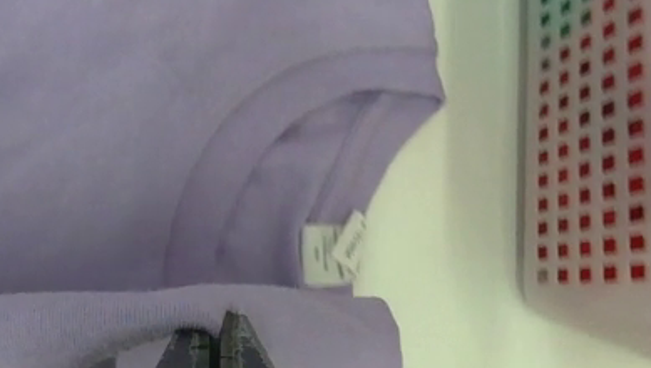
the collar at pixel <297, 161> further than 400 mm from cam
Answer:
no
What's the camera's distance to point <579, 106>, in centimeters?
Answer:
Depth: 31.4 cm.
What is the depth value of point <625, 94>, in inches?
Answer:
About 11.3 in from the camera.
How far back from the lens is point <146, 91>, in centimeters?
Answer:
The camera is 26.2 cm from point <146, 91>.
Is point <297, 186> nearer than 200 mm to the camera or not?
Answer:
no
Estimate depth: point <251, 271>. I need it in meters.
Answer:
Somewhere near 0.275 m.
